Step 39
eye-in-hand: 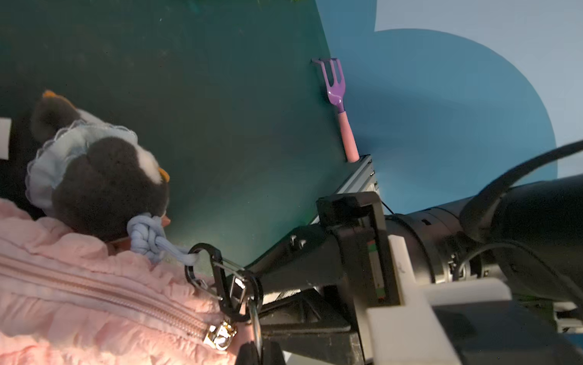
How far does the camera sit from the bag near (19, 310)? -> Approx. 3.7 in.
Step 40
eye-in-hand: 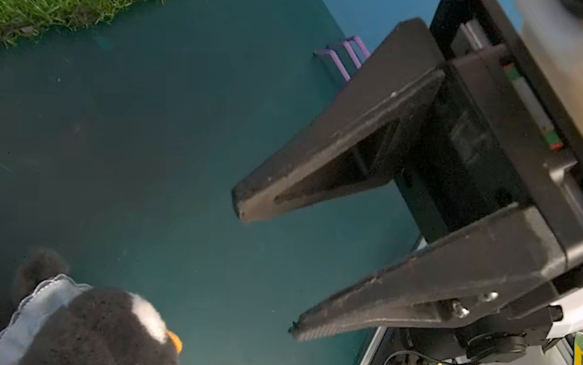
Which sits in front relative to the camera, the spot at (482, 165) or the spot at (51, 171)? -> The spot at (482, 165).
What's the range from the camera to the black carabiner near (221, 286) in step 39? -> Approx. 5.2 in.
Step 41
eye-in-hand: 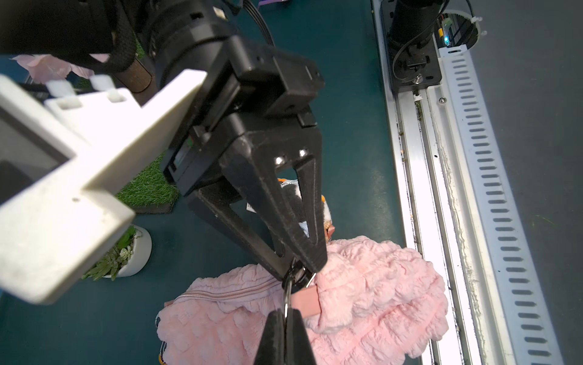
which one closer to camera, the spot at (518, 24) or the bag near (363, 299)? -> The bag near (363, 299).
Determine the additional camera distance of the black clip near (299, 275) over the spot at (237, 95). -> Approx. 1.8 in.
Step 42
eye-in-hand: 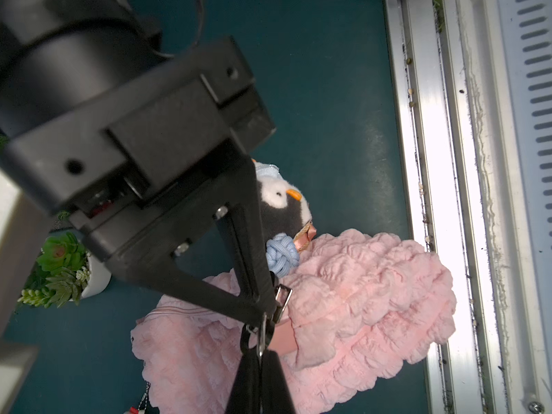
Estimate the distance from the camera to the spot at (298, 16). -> Approx. 11.2 in.
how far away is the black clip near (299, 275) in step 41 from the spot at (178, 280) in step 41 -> Approx. 10.1 in.
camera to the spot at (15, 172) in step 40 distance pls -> Approx. 11.0 in.
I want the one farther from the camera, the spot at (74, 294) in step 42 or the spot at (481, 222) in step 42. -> The spot at (74, 294) in step 42.
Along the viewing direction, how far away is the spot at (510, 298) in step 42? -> Approx. 8.5 in.
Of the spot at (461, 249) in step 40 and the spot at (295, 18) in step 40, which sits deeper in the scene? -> The spot at (295, 18) in step 40.
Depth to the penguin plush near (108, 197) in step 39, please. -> Approx. 6.0 in.
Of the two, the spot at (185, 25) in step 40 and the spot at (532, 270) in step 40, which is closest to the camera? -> The spot at (532, 270) in step 40.
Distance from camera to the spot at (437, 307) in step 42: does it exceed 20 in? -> No.
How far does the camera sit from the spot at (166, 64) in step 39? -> Approx. 10.6 in.
